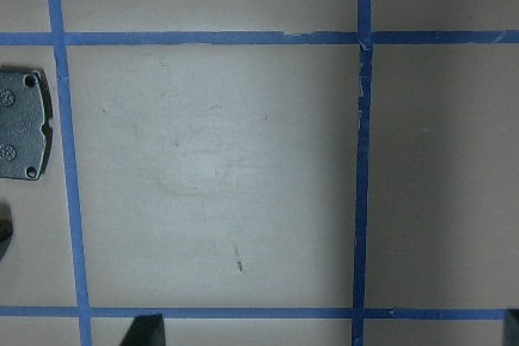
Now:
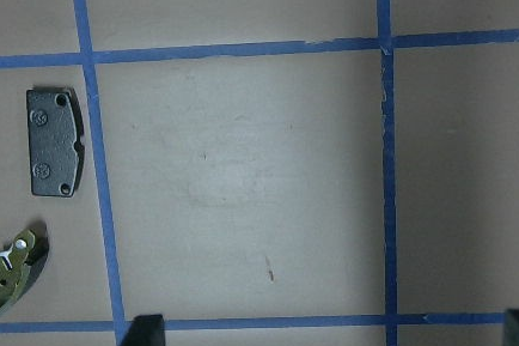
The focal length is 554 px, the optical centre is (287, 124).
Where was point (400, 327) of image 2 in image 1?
[366, 321]
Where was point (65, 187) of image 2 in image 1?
[31, 170]
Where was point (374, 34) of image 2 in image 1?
[354, 28]
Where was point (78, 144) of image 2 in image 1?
[46, 126]
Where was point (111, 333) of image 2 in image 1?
[75, 319]
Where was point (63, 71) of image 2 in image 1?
[33, 51]
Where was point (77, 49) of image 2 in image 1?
[47, 29]
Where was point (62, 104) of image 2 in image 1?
[31, 85]
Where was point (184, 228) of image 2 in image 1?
[153, 216]
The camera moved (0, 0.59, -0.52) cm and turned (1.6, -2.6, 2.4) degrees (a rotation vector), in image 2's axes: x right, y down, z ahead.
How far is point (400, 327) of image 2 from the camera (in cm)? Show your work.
Match in image 1: (366, 321)
Lens distortion: small
With the camera's turn undone = (366, 321) rotated by (-1.6, 2.6, -2.4) degrees = (401, 336)
Disparity in y = 336 - 327 = 9 px, too small to triangulate
Depth ≈ 48.3 cm
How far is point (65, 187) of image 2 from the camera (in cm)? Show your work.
Match in image 1: (31, 170)
Lens distortion: small
With the camera's turn undone = (31, 170) rotated by (-1.6, 2.6, -2.4) degrees = (63, 195)
Disparity in y = 195 - 187 = 8 px, too small to triangulate
Depth ≈ 46.3 cm
